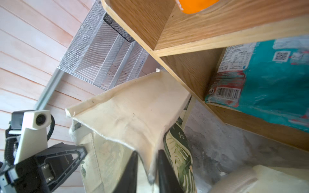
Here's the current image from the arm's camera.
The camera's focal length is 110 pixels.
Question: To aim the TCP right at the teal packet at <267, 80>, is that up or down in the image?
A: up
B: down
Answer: A

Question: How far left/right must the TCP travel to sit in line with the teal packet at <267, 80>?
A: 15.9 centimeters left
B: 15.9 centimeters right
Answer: B

